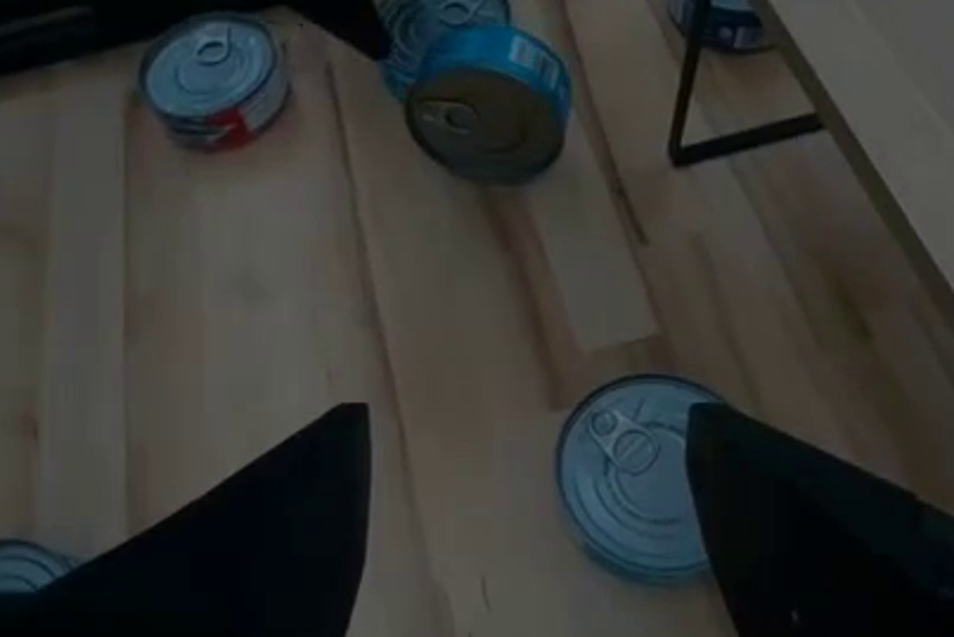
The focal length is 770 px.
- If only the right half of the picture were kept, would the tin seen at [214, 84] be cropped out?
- yes
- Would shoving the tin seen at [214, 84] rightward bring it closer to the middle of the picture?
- yes
